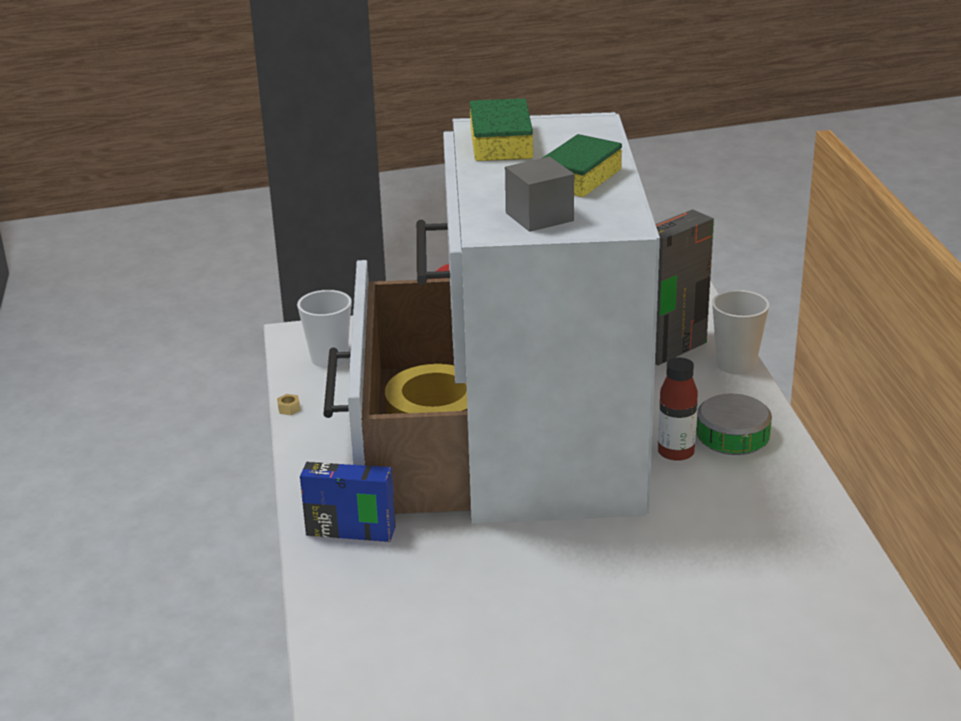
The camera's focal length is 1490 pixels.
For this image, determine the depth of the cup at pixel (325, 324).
~1.86 m

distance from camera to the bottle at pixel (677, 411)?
~1.66 m

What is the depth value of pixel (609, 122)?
~1.71 m

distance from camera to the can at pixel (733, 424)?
~1.70 m

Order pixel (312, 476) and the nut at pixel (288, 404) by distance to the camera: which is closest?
pixel (312, 476)

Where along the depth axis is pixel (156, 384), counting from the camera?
~3.55 m

